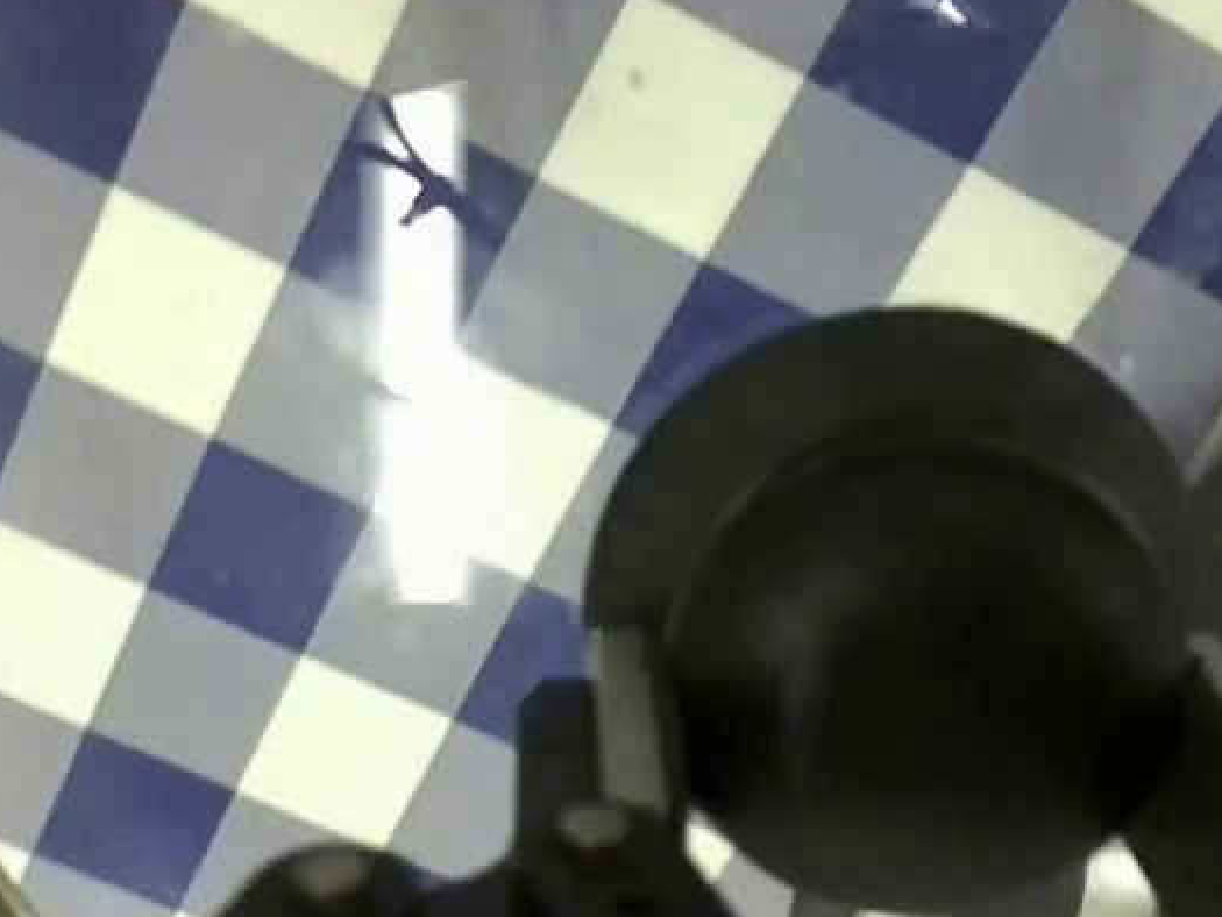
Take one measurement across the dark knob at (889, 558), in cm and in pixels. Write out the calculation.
True size ≈ 5.6 cm
Endpoints: (772, 337), (1055, 869)
Apparent size = √((1055 - 772)² + (869 - 337)²) = 603 px
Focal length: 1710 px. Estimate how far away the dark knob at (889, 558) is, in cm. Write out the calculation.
Distance from the camera = focal length · true size / apparent size = 1710 · 5.6 / 603 = 15.9 cm
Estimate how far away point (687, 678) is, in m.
0.157
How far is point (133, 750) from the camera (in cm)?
43.3
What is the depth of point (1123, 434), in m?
0.162
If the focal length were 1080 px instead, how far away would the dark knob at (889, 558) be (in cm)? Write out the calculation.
Distance from the camera = focal length · true size / apparent size = 1080 · 5.6 / 603 = 10.0 cm
